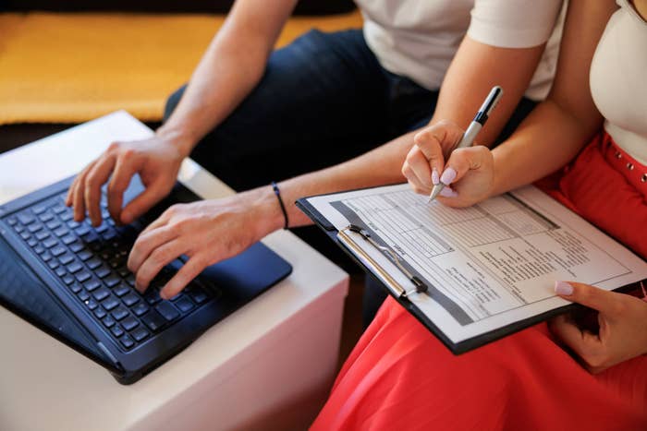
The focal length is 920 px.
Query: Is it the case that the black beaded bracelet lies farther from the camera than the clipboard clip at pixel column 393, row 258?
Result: yes
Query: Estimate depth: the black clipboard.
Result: roughly 32.4 inches
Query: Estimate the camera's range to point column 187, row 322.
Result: roughly 37.8 inches
